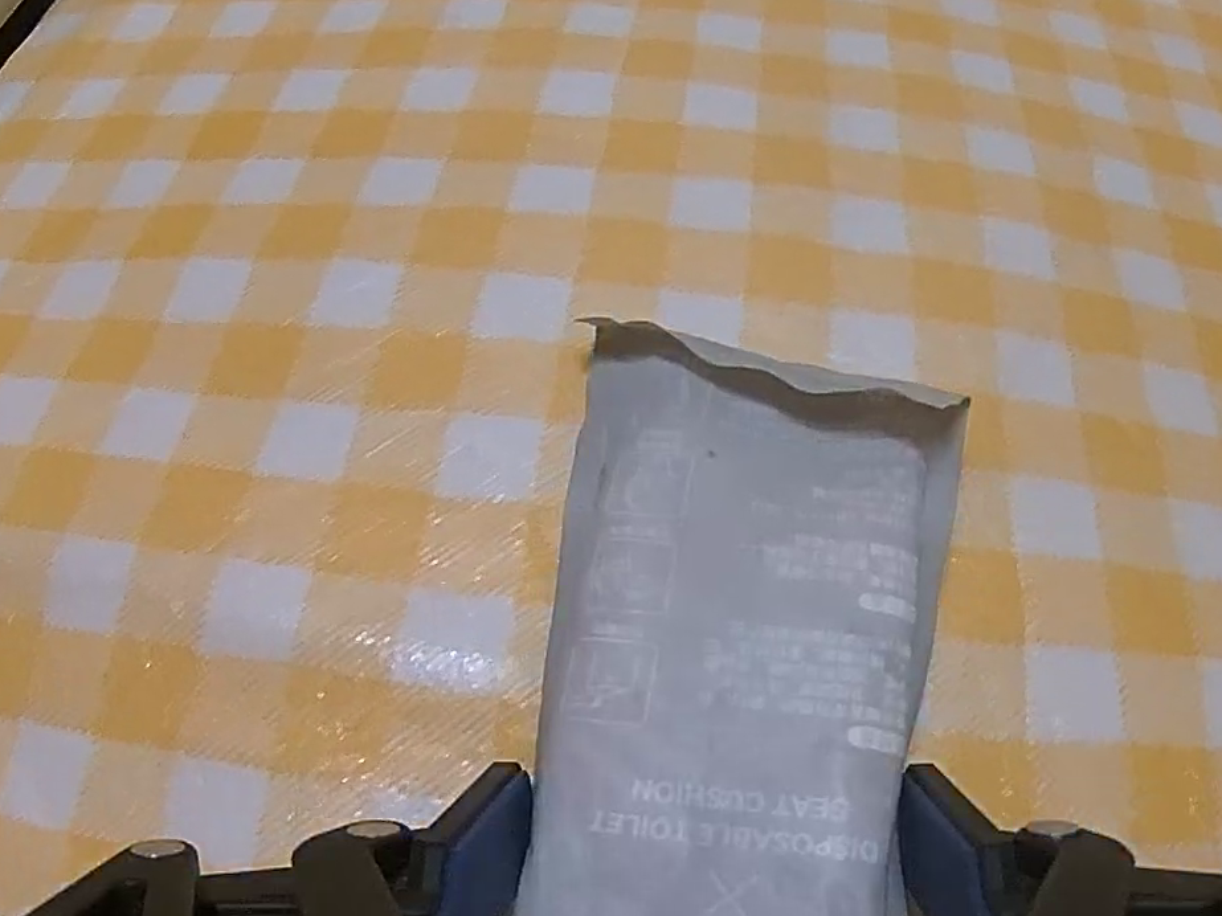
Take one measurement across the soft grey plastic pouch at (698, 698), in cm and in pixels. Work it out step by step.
Actual size ≈ 5.7 cm
Edges: (542, 683), (915, 720)
Apparent size = √((915 - 542)² + (720 - 683)²) = 375 px
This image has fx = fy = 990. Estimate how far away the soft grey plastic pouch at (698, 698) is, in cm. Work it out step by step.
Distance = focal length × actual size / apparent size = 990 × 5.7 / 375 = 15.0 cm
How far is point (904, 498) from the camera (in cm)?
16.7
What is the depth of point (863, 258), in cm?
22.5
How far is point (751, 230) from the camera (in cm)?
22.6
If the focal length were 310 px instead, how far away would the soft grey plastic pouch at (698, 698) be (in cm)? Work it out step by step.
Distance = focal length × actual size / apparent size = 310 × 5.7 / 375 = 4.7 cm
